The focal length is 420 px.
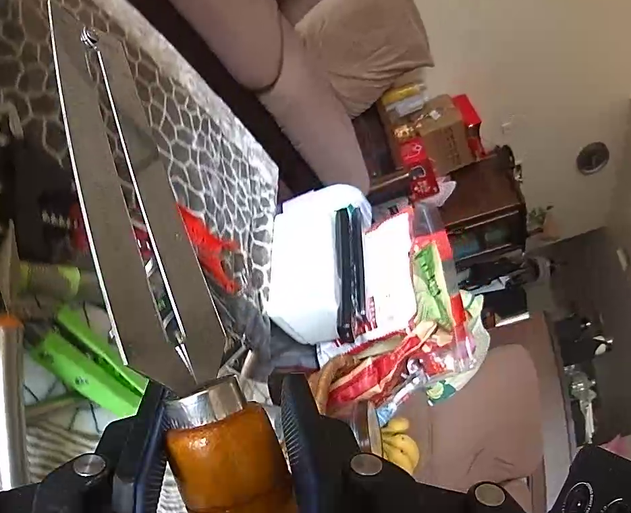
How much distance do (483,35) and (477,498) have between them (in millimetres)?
2255

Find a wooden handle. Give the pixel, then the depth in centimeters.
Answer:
[232,481], 8.3 centimeters

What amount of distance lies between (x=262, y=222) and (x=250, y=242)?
0.051 meters

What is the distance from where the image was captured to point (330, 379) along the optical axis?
1.587 ft

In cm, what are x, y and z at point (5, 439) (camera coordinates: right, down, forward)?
(-15.7, 9.6, 15.6)

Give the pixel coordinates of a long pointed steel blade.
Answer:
(99, 197)

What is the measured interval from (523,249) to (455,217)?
0.794 metres

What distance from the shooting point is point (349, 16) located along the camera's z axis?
1.385 m

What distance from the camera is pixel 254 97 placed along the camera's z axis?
1.092 meters

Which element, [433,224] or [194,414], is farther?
[433,224]

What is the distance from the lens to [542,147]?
98.76 inches

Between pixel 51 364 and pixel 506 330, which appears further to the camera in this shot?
pixel 506 330

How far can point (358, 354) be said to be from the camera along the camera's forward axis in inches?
24.07

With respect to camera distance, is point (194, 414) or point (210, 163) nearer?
point (194, 414)

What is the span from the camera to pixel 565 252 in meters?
3.431

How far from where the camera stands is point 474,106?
220.9 centimetres

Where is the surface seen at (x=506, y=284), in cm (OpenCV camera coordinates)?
(153.5, 19.7, 306.9)

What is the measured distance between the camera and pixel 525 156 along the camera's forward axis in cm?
258.1

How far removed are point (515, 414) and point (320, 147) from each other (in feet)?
4.414
